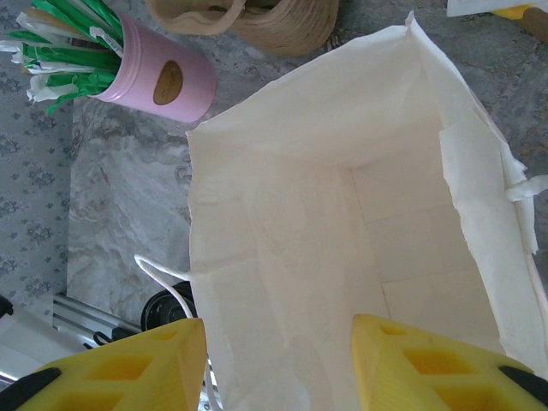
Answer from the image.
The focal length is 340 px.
**If the pink cup is the target, which direction of camera turn would worsen the aim, left or right?**
right

**Suppose someone exchanges the positions of the pink cup and the brown pulp cup carrier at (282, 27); where would the brown pulp cup carrier sit relative to the pink cup in the photo, left or right?**
left

